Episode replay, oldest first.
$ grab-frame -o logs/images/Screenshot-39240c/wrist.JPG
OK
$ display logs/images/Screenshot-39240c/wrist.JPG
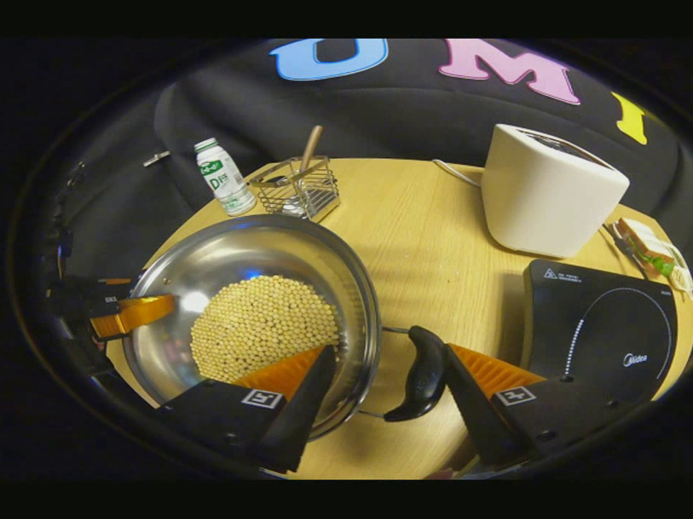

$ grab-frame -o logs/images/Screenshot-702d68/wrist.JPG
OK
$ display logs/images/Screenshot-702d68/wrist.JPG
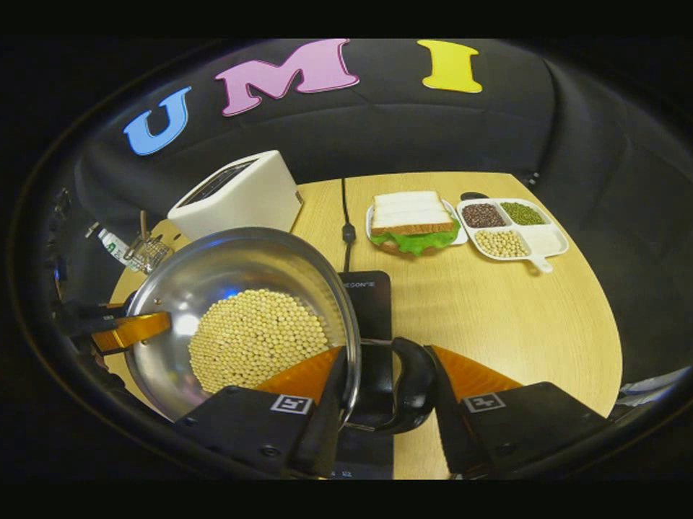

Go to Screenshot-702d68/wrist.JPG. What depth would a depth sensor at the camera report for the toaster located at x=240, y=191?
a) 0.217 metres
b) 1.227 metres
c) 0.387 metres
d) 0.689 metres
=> a
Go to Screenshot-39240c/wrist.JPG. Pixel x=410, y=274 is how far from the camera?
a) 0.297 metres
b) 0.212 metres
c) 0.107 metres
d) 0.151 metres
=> b
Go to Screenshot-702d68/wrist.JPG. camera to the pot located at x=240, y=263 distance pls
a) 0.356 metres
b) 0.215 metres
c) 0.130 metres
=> b
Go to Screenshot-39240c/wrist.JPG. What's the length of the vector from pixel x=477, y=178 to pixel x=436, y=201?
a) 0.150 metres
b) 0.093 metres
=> a
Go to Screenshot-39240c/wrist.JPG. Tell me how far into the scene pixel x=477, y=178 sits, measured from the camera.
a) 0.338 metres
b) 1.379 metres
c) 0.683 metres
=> a
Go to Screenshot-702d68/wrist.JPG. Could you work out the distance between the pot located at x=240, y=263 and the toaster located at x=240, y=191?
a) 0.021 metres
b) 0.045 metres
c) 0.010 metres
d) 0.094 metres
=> d
